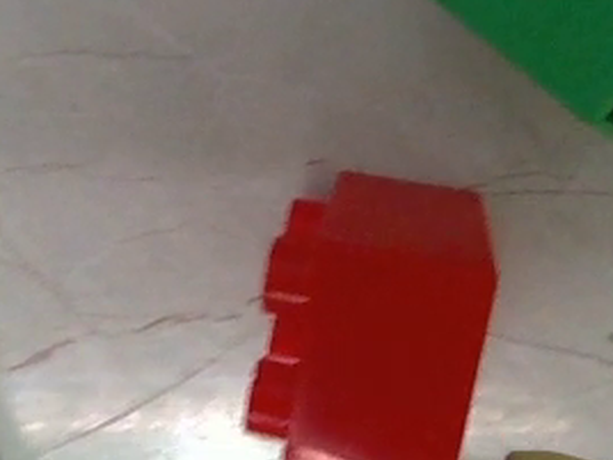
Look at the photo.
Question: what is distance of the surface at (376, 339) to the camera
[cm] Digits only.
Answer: 10.1

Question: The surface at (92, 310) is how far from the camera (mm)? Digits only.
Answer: 137

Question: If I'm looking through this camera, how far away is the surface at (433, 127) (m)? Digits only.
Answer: 0.122

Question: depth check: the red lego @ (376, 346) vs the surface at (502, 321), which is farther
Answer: surface at (502, 321)

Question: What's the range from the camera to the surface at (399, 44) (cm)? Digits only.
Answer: 11.9

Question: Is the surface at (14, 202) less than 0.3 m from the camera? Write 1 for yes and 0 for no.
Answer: 1

